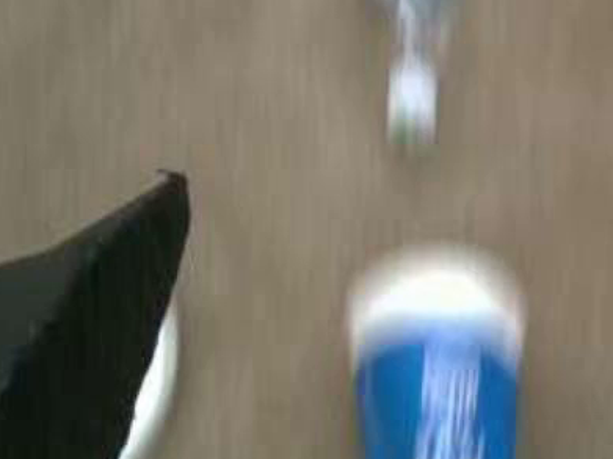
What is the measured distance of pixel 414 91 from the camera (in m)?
0.466

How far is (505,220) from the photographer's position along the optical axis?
17.01 inches

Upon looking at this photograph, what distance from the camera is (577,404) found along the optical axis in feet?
1.241

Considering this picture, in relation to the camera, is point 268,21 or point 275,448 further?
point 268,21

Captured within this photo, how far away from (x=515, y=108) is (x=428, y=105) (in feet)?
0.179

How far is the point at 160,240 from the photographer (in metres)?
0.118

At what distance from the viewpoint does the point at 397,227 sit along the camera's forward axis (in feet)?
1.478

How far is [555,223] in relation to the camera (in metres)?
0.422

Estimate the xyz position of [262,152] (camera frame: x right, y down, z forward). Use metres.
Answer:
(-0.026, -0.038, 0.501)

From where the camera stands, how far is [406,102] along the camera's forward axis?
465 mm

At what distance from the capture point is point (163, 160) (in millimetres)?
519

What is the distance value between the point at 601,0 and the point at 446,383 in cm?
25.6

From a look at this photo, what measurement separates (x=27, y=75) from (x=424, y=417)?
382 millimetres

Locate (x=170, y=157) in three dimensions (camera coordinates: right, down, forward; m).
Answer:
(-0.086, -0.036, 0.519)

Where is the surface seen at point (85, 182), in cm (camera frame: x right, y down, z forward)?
(-14.1, -2.4, 52.9)

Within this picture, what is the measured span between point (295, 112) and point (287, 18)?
0.065 meters

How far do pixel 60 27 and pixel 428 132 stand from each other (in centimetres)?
29.3

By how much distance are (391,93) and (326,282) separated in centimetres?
10.9

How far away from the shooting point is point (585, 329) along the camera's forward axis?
392 mm
